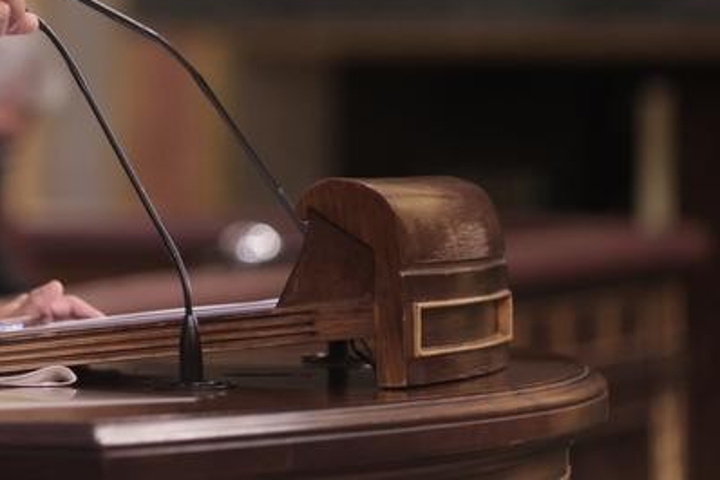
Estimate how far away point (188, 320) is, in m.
4.391
